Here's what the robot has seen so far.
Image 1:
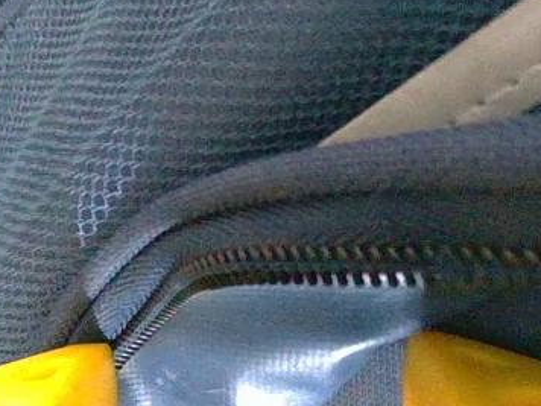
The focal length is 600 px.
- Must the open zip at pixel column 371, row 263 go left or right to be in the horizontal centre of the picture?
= left
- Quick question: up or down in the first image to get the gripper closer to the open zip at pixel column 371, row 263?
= up
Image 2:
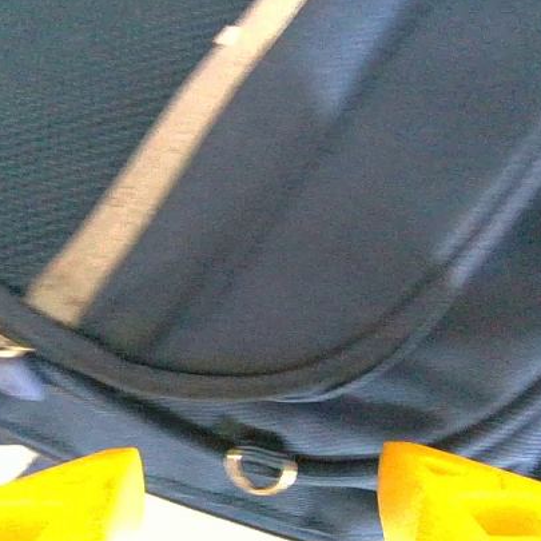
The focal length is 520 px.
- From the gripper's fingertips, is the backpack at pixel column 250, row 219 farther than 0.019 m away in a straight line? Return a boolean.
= true
